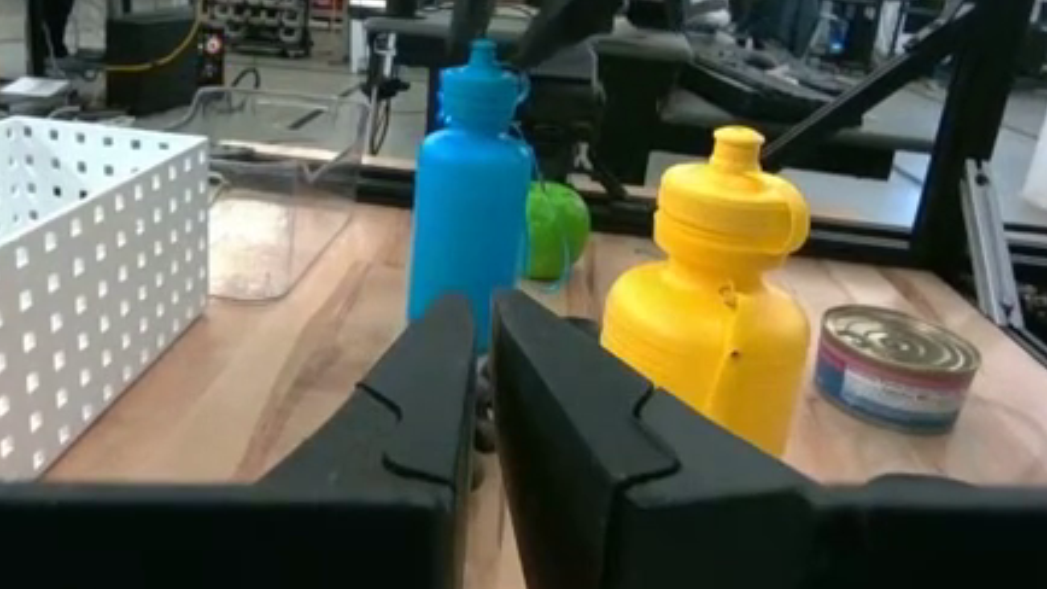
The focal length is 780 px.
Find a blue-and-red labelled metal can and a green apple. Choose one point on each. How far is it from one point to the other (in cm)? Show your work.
Blue-and-red labelled metal can: pixel (896, 368), depth ≈ 44.6 cm
Green apple: pixel (558, 211), depth ≈ 61.5 cm
Offset across the image ≈ 18.4 cm
Depth offset = 61.5 − 44.6 = 16.9 cm
Distance = √(offset across the image² + depth offset²) = √(18.4² + 16.9²) = 25.0 cm
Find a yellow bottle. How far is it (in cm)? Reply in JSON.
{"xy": [708, 331], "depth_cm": 26.2}
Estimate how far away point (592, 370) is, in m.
0.079
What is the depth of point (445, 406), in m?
0.070
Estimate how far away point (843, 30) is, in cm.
455.6
